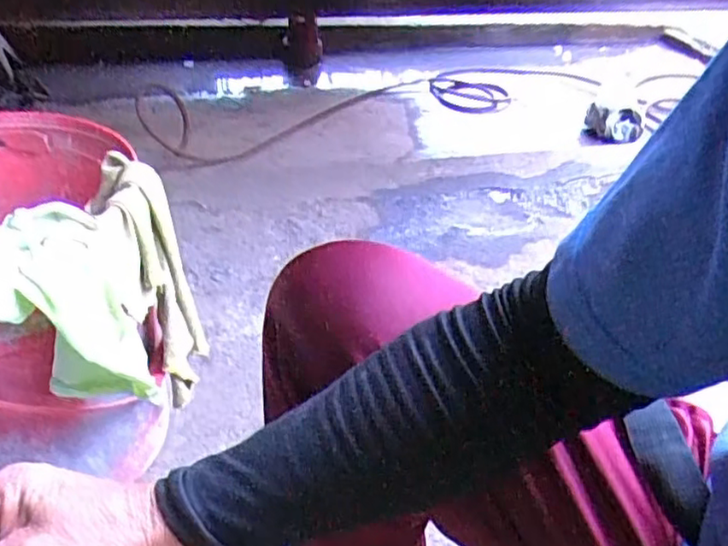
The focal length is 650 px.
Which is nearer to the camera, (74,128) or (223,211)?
(74,128)

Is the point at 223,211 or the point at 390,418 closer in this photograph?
the point at 390,418

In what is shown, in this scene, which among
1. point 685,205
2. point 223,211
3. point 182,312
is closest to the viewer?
point 685,205

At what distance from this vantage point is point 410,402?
32.1 cm

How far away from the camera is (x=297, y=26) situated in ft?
6.571

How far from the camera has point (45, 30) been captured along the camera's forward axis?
1.812m

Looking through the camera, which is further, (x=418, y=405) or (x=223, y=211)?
(x=223, y=211)

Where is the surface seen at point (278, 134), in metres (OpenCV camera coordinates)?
(-0.245, -0.395, 1.903)

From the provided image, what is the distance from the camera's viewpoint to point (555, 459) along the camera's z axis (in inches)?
13.36

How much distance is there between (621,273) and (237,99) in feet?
6.398

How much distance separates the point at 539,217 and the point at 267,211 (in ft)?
1.931

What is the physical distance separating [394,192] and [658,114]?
1220 millimetres

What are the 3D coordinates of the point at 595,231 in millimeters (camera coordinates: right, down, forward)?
(100, -17, 280)

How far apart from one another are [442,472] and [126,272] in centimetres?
39.2

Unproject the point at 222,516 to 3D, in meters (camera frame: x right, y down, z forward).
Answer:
(-0.070, 0.121, 0.319)

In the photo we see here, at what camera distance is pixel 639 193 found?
0.839 feet

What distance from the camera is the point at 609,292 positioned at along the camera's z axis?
0.267 meters

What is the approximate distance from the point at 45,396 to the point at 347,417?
1.361 ft

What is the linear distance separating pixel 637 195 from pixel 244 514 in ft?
0.770

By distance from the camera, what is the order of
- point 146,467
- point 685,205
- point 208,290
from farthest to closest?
point 208,290 → point 146,467 → point 685,205

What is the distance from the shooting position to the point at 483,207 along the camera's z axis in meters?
1.434

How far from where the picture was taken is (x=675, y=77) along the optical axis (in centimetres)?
252.1

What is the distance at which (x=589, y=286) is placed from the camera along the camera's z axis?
27.8 centimetres
